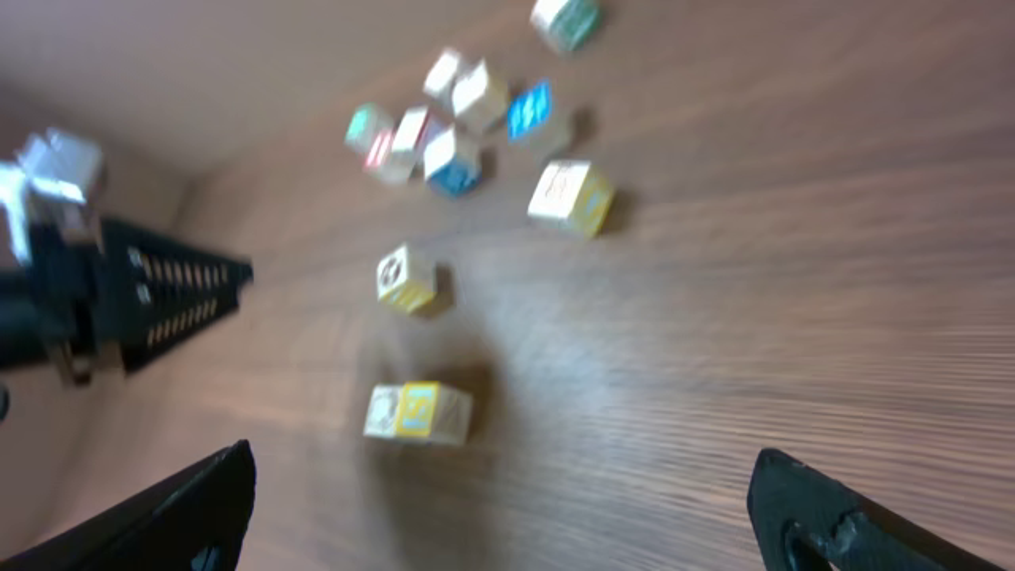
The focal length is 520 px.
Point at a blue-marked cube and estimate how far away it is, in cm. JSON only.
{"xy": [452, 149], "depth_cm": 37.1}
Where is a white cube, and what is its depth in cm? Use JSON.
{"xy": [481, 95], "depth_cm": 37.9}
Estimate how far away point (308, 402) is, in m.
0.417
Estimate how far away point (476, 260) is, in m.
0.355
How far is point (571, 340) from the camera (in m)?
0.283
